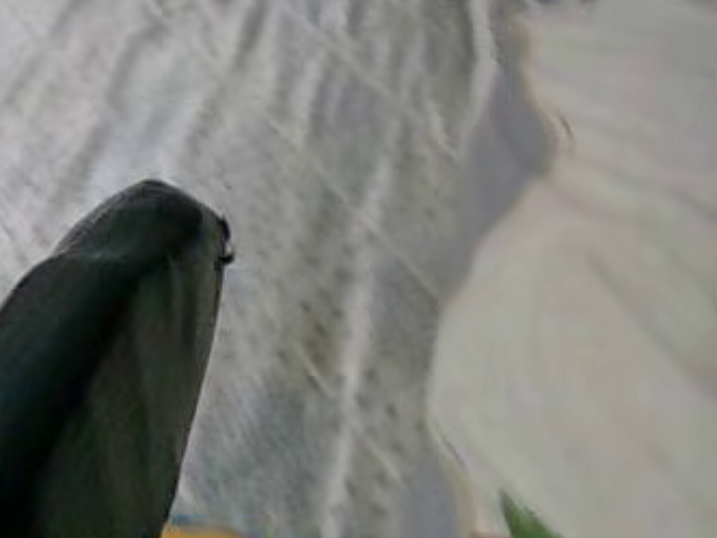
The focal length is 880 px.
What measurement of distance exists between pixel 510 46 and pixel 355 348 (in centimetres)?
22.2

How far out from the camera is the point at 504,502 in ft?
1.11

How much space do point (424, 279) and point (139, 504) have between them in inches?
19.45

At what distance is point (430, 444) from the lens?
1.286 feet

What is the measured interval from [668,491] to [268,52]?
50.7cm

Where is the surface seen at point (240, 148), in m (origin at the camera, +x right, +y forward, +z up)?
(-0.084, 0.636, 0.087)

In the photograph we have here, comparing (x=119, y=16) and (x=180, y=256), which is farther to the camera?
(x=119, y=16)

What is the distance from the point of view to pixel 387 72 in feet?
2.32

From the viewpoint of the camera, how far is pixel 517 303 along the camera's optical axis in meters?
0.40

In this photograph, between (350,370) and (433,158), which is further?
(433,158)

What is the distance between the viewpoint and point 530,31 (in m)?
0.57

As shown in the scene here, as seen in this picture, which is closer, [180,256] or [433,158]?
[180,256]

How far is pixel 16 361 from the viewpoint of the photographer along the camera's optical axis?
0.221ft

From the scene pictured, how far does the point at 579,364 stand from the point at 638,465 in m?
0.05

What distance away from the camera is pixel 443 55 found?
72.9 cm

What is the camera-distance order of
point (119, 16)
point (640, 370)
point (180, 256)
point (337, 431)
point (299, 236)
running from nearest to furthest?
point (180, 256) → point (640, 370) → point (337, 431) → point (299, 236) → point (119, 16)

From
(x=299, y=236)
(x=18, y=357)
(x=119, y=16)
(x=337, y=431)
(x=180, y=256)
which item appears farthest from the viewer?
(x=119, y=16)

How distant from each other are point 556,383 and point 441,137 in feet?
1.11

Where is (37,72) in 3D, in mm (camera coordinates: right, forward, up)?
(-239, 675, 148)

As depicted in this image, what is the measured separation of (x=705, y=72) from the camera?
46.7 cm

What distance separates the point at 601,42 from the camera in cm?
52.1

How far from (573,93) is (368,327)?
0.19 meters

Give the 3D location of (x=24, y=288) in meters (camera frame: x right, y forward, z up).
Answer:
(-0.027, 0.076, -0.001)
